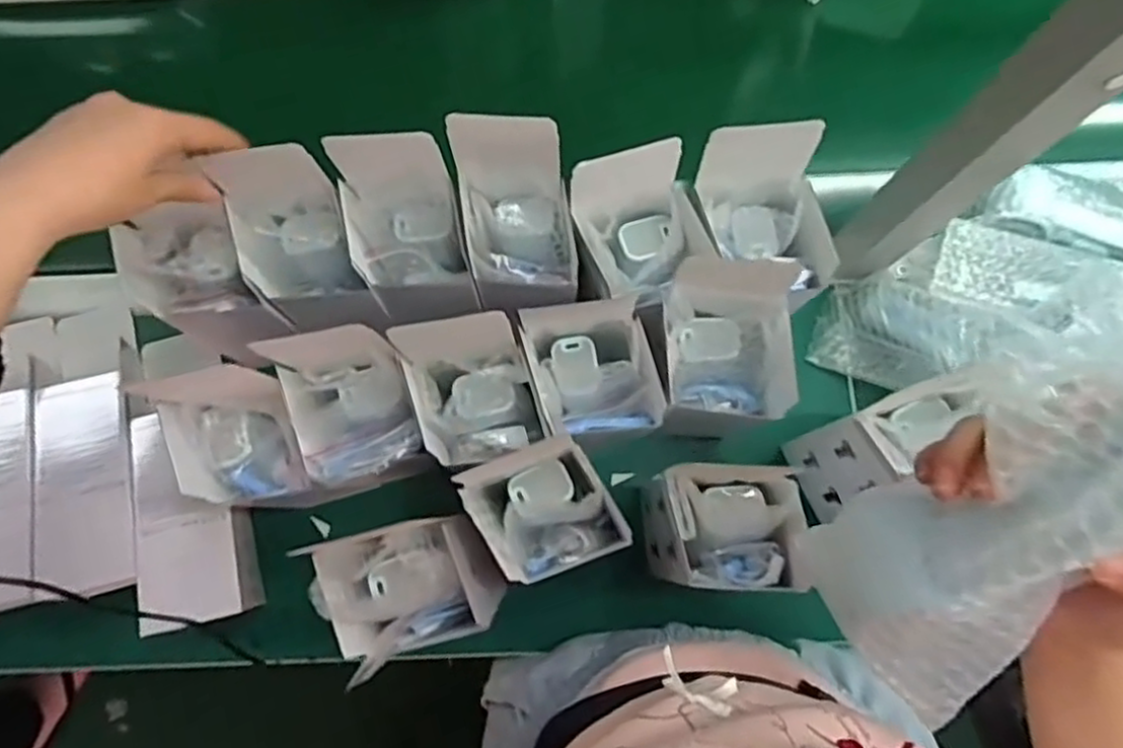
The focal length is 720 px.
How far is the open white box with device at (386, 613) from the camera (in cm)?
43.6
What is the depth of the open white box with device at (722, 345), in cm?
47.3
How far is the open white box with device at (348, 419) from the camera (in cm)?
46.6
